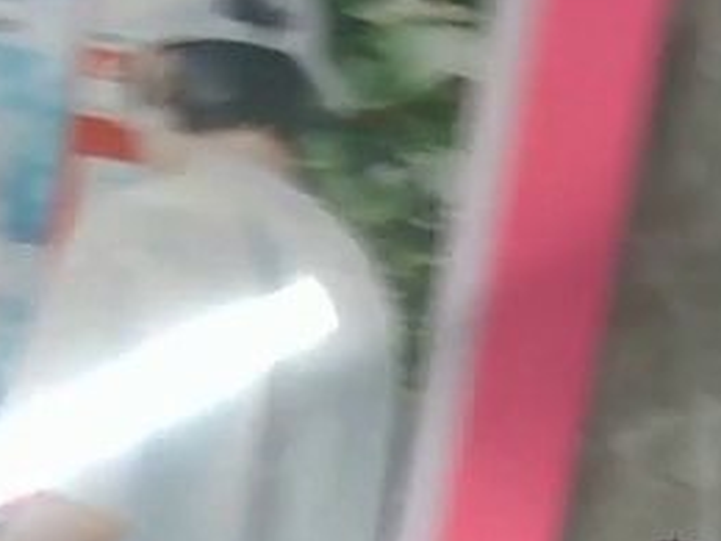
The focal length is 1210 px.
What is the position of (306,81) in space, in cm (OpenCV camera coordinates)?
(-1.0, -3.4, 22.8)

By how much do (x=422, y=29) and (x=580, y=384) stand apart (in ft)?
0.231

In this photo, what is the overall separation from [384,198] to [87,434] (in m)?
0.075

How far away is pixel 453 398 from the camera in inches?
8.80

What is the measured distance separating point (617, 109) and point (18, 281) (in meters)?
0.119

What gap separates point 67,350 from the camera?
0.237 meters

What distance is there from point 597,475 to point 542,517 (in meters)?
0.016

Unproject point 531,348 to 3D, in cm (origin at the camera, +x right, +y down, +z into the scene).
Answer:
(3.1, 1.4, 21.9)

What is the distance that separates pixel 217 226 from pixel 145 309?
0.071 ft

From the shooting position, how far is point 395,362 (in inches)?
8.88

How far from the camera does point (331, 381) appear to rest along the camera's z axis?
0.227 meters

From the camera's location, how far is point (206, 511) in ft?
0.762

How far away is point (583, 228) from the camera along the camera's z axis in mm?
216

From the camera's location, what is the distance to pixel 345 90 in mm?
227

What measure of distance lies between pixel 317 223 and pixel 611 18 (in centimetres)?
6.4

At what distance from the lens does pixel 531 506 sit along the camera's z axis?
220 millimetres

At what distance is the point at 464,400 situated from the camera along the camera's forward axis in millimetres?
223

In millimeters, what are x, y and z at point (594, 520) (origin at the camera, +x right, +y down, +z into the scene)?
(45, 48, 228)
